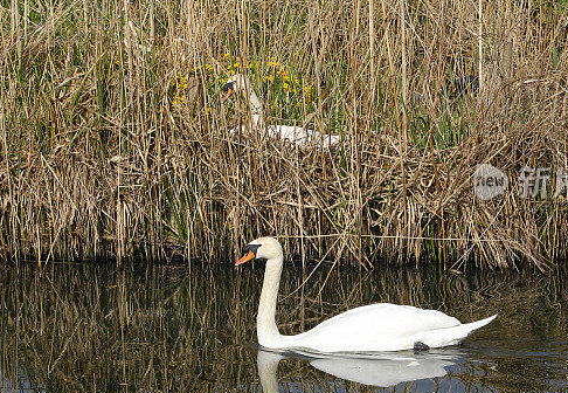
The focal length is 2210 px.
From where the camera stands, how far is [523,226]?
14.5 meters

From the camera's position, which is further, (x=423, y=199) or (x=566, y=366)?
(x=423, y=199)

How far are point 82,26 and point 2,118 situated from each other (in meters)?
0.90

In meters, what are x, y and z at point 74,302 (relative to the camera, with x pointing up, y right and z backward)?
(-0.64, -1.27, -13.39)

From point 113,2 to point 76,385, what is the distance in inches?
191

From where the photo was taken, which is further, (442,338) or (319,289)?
(319,289)

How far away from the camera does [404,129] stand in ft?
46.4

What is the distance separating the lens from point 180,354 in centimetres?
1134

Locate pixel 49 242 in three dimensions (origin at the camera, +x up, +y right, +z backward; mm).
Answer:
(-312, -1581, -14935)

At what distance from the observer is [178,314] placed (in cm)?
1295

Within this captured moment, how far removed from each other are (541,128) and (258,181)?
1862 millimetres

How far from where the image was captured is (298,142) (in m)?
14.5

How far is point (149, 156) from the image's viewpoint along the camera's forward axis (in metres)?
14.6

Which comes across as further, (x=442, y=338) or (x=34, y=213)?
(x=34, y=213)

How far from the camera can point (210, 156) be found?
1450cm

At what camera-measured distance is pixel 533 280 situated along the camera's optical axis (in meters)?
14.1

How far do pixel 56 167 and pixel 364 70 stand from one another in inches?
83.7

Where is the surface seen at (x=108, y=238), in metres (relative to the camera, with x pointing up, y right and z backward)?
(-0.28, -1.19, -14.95)

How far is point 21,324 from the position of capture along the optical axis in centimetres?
1254

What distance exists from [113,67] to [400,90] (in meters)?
1.91

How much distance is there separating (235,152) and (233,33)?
0.94 metres
